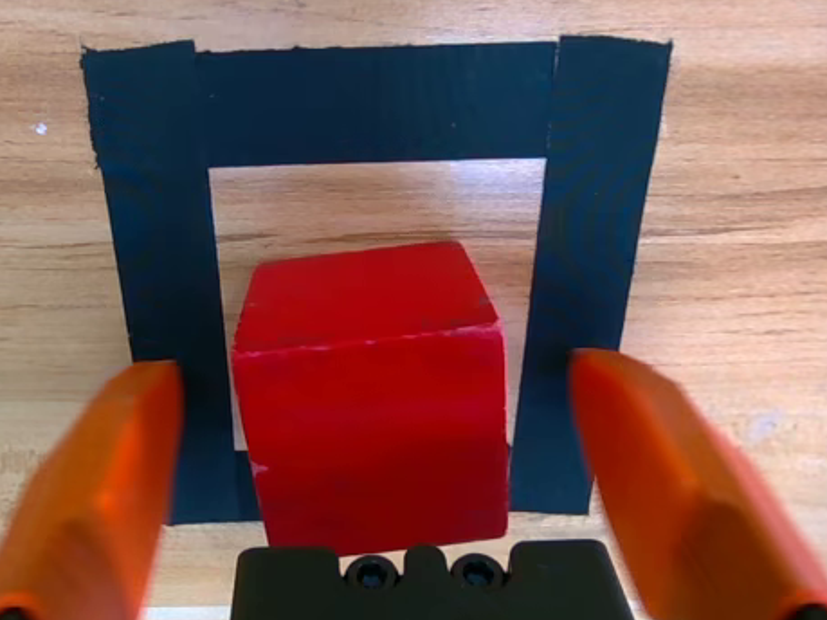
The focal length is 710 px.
- physical length of the red cube (millimeters): 55
- the red cube - width (millimeters): 39
- Euclidean the red cube at (370,393)–the black tape square at (372,105) (millimeters): 55
